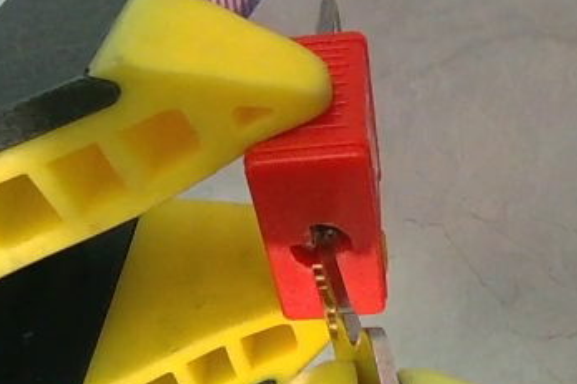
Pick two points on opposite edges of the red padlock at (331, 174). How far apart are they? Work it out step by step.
Actual size ≈ 2.1 cm
Endpoints: (249, 181), (378, 171)
Size in the image = √((378 - 249)² + (181 - 171)²) = 129 px
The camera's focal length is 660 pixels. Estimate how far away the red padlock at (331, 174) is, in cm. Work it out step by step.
Depth = focal length · actual size / size in the image = 660 · 2.1 / 129 = 10.7 cm
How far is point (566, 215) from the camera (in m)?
0.289
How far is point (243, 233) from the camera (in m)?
0.145
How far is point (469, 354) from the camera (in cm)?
28.5
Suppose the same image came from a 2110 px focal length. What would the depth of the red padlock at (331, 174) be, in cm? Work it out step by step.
Depth = focal length · actual size / size in the image = 2110 · 2.1 / 129 = 34.3 cm
